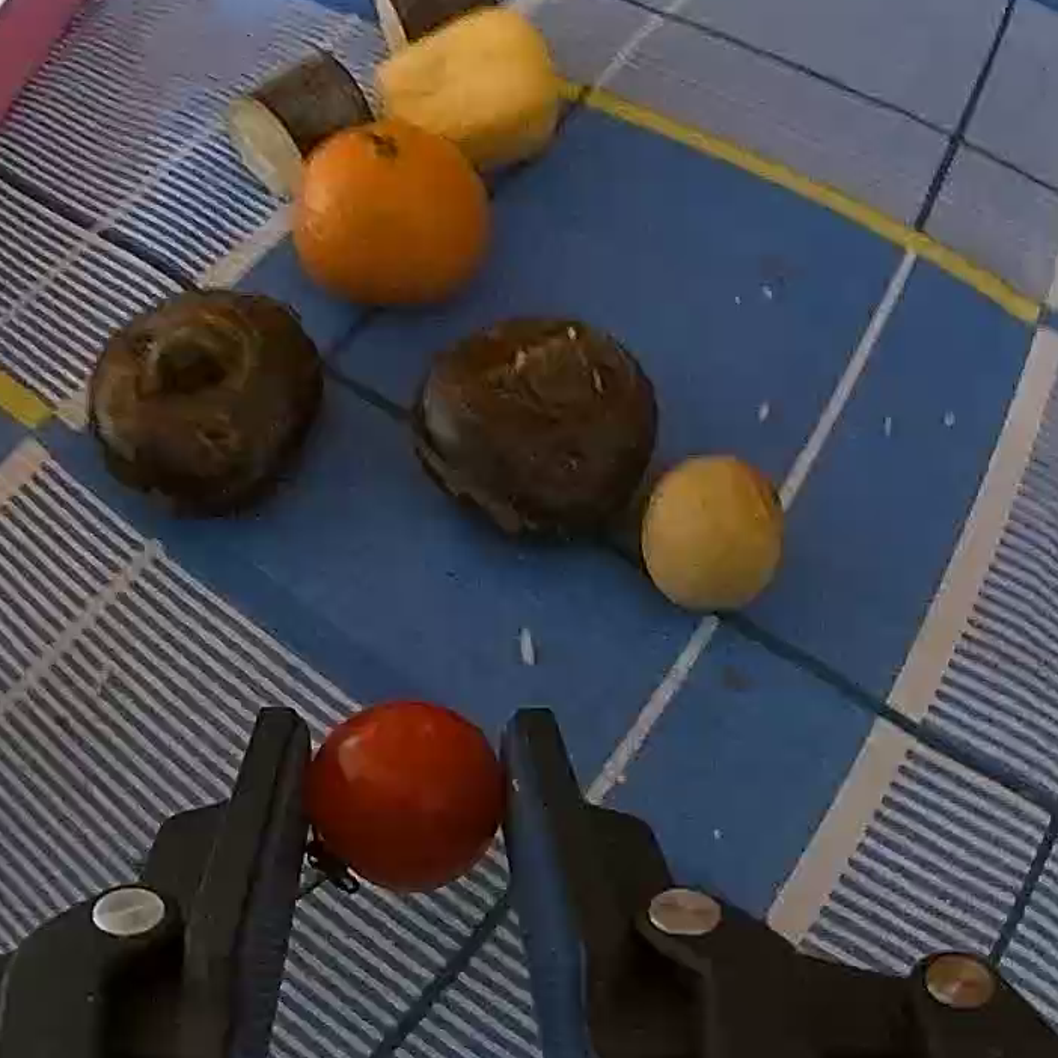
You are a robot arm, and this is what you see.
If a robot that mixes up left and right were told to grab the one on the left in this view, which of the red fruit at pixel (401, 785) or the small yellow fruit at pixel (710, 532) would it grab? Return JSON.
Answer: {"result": "the small yellow fruit"}
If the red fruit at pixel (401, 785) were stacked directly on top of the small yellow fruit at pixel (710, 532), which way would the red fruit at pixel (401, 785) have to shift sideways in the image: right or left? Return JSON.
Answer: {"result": "right"}
